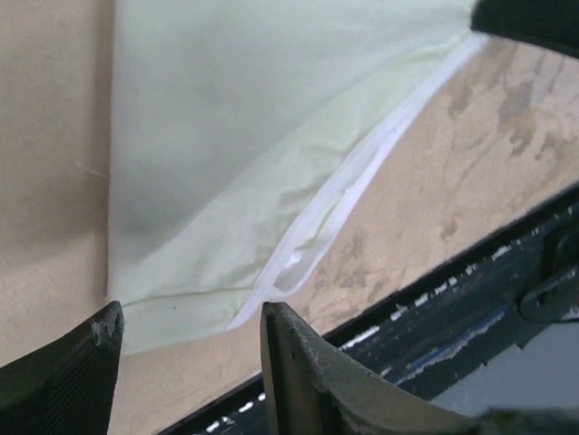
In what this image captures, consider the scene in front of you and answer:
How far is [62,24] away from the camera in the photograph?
0.427 ft

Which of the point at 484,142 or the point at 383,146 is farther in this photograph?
the point at 484,142

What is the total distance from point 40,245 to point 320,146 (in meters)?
0.117

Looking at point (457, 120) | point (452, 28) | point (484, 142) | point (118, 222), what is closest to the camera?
point (118, 222)

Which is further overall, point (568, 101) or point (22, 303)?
point (568, 101)

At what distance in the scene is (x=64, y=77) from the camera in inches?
5.36

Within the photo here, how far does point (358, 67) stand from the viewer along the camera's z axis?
0.195m

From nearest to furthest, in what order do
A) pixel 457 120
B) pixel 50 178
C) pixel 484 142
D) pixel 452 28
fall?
pixel 50 178 < pixel 452 28 < pixel 457 120 < pixel 484 142

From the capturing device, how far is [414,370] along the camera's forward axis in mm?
335

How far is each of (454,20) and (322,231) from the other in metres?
0.104

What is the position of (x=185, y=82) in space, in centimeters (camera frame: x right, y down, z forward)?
(-3.5, -4.6, 15.9)

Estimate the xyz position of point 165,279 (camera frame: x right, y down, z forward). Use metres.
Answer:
(-0.051, 0.026, 0.191)

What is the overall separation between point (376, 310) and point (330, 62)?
15.9 cm

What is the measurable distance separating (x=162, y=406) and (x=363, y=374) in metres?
0.163

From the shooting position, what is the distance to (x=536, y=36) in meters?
0.196

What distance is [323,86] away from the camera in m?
0.189

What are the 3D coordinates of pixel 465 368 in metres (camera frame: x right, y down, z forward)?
(0.134, 0.116, 0.379)

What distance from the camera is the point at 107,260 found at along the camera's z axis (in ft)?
0.565

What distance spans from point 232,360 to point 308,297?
0.167 feet

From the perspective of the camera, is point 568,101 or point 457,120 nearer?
point 457,120

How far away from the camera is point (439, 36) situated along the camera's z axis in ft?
0.687

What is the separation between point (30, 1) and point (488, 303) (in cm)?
33.3

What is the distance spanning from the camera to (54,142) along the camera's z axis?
0.468 ft
